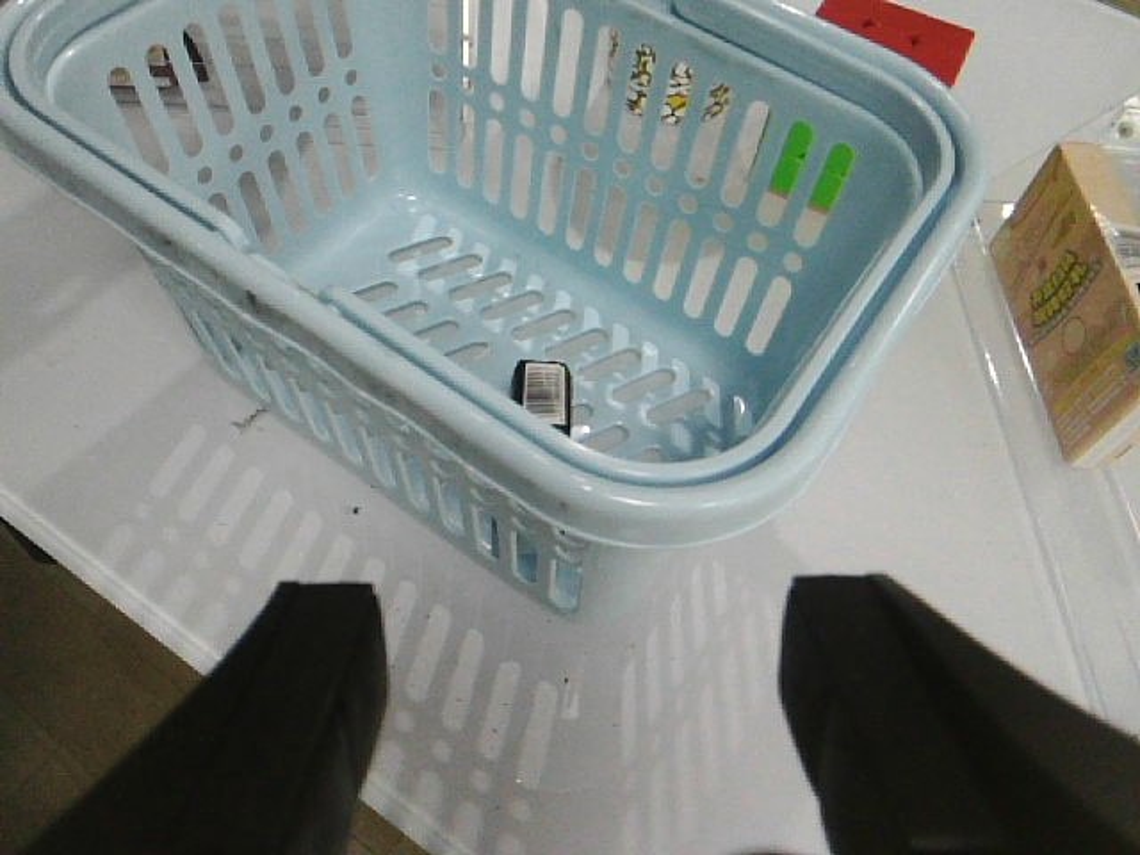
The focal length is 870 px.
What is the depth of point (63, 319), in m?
0.463
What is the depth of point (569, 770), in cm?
36.4
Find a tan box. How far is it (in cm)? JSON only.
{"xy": [1066, 250], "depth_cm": 46.3}
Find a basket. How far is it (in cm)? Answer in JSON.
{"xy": [699, 203], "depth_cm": 40.7}
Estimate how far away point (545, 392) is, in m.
0.384
